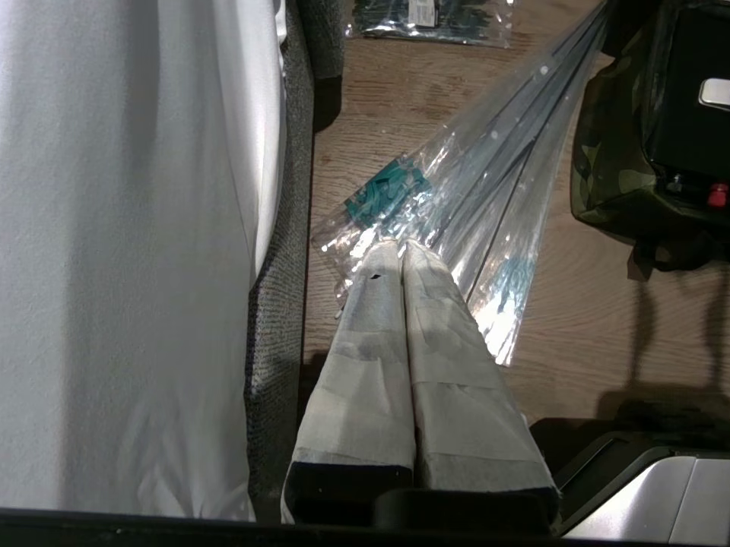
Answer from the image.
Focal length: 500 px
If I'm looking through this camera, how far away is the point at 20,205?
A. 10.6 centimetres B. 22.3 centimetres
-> A. 10.6 centimetres
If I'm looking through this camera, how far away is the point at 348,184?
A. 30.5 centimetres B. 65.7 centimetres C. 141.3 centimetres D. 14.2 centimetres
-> B. 65.7 centimetres
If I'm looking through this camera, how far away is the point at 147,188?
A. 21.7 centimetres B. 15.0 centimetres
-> B. 15.0 centimetres
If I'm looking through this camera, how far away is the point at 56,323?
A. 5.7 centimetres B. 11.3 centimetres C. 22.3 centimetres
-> B. 11.3 centimetres
